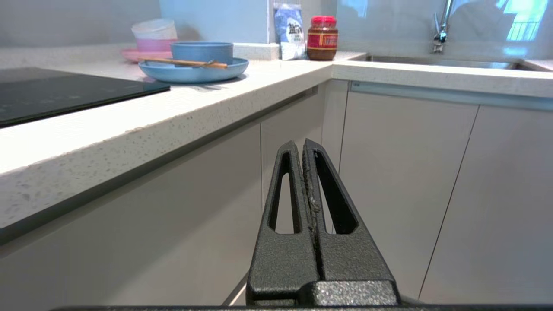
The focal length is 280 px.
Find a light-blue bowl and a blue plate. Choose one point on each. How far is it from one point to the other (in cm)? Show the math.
Light-blue bowl: pixel (189, 51), depth ≈ 48.8 cm
Blue plate: pixel (170, 74), depth ≈ 47.2 cm
Difference in the image plane ≈ 5.3 cm
Depth difference = 48.8 − 47.2 = 1.6 cm
Total distance = √(difference in the image plane² + depth difference²) = √(5.3² + 1.6²) = 5.5 cm
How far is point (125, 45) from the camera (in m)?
0.94
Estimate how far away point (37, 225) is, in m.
0.26
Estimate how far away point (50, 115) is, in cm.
32.7
